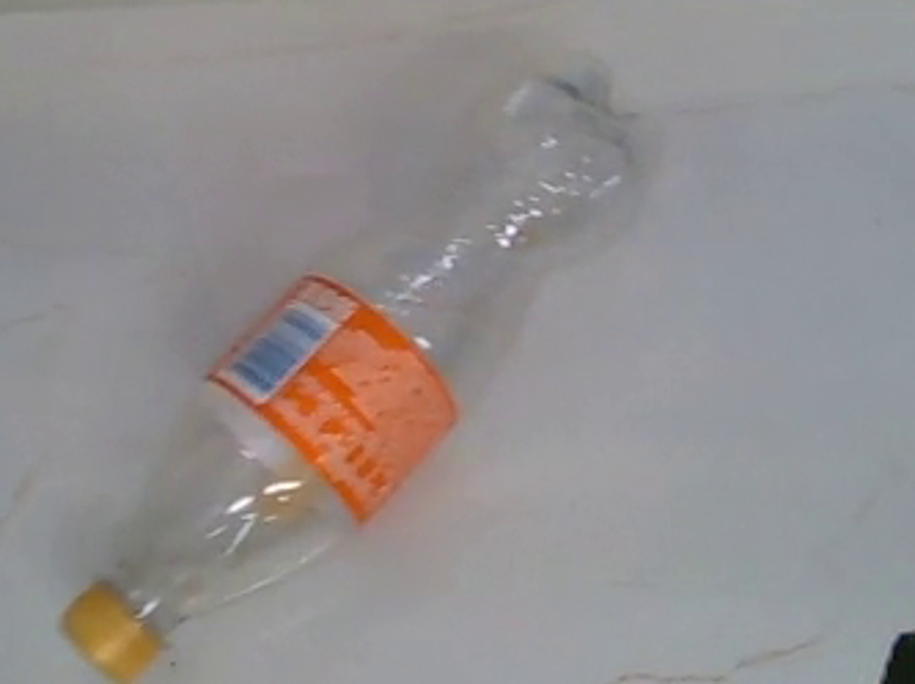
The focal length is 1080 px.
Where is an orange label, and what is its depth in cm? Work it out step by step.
Pixel: (328, 369)
Endpoints: (268, 319), (420, 462)
Apparent span = sqrt((420 - 268)^2 + (462 - 319)^2) = 209 px
Actual span: about 6.5 cm
Distance = focal length * actual span / apparent span = 1080 * 6.5 / 209 = 33.6 cm
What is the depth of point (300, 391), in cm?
32.2
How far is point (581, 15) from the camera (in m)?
0.47
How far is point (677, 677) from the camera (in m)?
0.34
